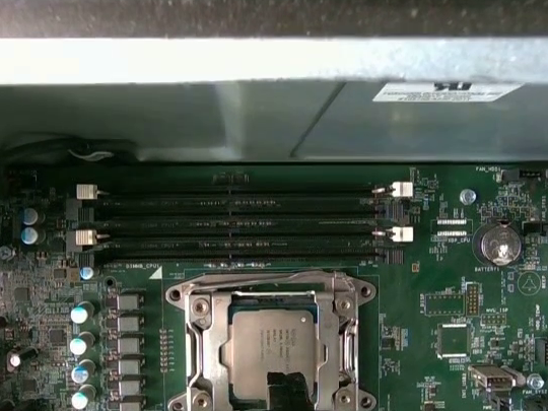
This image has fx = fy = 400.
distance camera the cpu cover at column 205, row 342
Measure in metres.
0.187 m
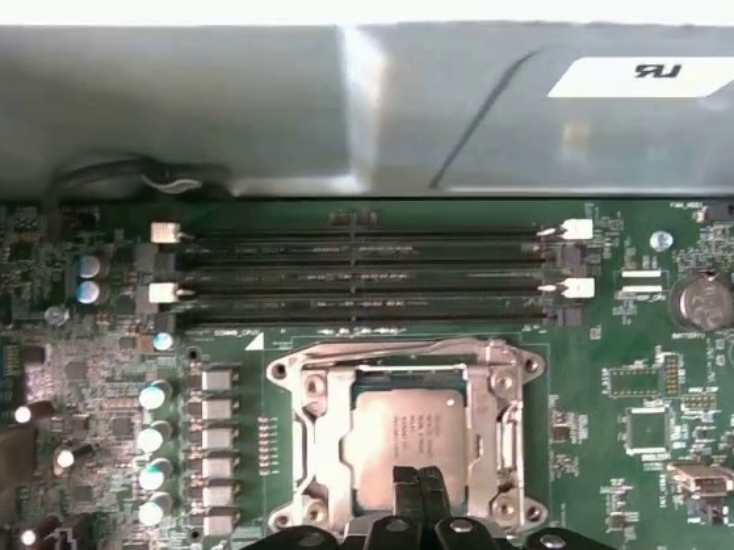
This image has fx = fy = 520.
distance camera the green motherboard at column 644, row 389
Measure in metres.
0.196 m
